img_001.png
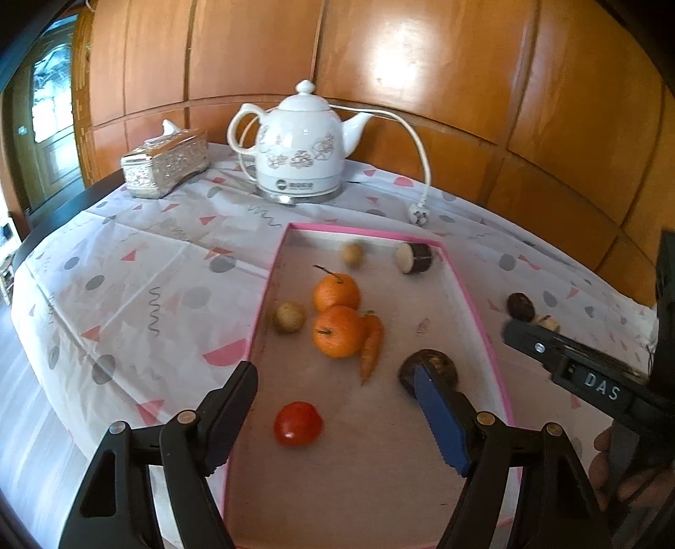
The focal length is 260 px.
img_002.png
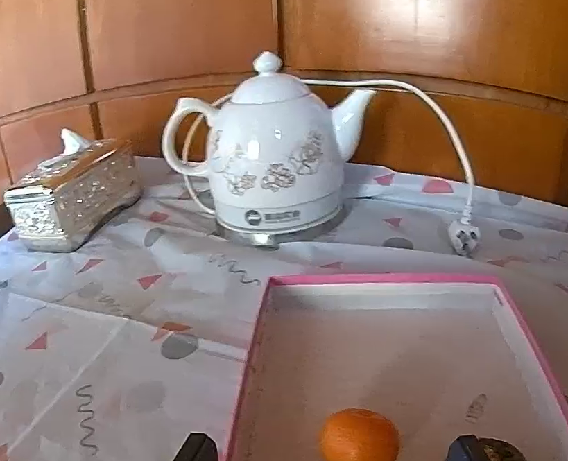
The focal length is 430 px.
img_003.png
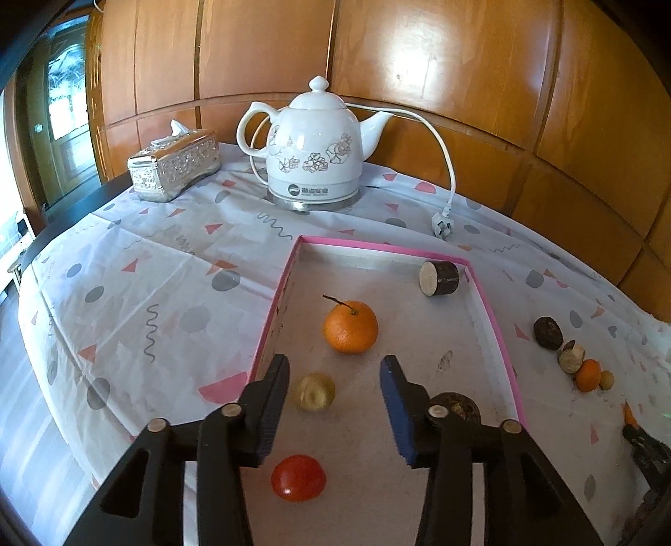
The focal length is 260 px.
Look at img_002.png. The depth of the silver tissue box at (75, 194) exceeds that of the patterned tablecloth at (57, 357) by 18.3 cm.
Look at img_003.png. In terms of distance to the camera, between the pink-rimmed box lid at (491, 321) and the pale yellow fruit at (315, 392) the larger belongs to the pink-rimmed box lid.
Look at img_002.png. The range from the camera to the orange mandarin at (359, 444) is 18.2 cm.
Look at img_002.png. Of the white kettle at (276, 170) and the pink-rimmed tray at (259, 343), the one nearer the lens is the pink-rimmed tray.
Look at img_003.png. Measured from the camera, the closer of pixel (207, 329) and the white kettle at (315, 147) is pixel (207, 329).
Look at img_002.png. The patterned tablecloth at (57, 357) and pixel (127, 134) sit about 49.2 cm from each other.
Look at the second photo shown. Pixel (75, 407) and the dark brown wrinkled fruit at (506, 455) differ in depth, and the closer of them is the dark brown wrinkled fruit at (506, 455).
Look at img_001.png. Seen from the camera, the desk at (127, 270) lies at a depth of 24.0 cm.
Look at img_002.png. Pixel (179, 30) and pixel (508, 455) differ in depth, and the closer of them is pixel (508, 455).
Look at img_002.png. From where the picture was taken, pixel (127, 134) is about 71.0 cm away.
